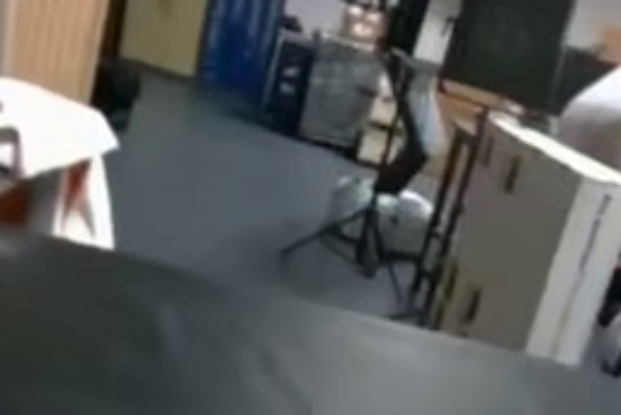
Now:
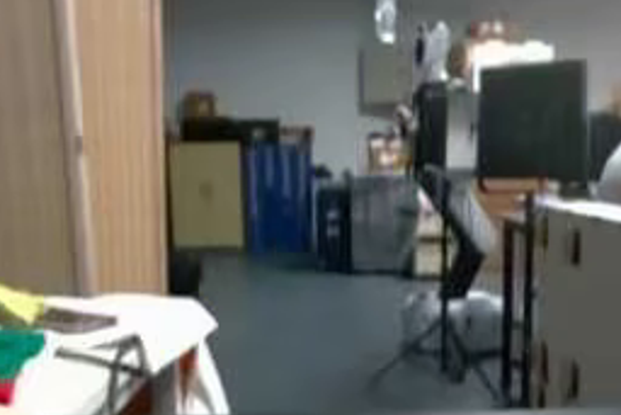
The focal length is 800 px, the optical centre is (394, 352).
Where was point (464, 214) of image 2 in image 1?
[419, 110]
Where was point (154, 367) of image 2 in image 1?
[28, 170]
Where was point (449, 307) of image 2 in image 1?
[380, 199]
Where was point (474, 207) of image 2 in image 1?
[431, 105]
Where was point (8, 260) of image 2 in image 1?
out of view
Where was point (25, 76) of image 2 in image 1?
out of view
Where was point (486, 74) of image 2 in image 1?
out of view
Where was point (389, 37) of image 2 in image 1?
out of view
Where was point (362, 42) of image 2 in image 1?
out of view
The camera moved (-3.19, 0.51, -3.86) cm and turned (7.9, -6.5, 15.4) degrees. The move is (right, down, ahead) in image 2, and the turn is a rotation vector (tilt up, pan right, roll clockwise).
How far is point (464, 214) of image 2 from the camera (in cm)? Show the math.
Match in image 1: (419, 110)
Lens distortion: small
Without the rotation = (419, 110) rotated by (-7.9, 6.5, -15.4) degrees = (458, 214)
Shift in x = 458 − 464 = -6 px, too small to triangulate
Depth by eye ≈ 377.3 cm
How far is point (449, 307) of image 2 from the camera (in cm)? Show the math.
Match in image 1: (380, 199)
Lens distortion: small
Without the rotation = (380, 199) rotated by (-7.9, 6.5, -15.4) degrees = (445, 307)
Shift in x = 445 − 449 = -4 px, too small to triangulate
Depth by eye ≈ 389.3 cm
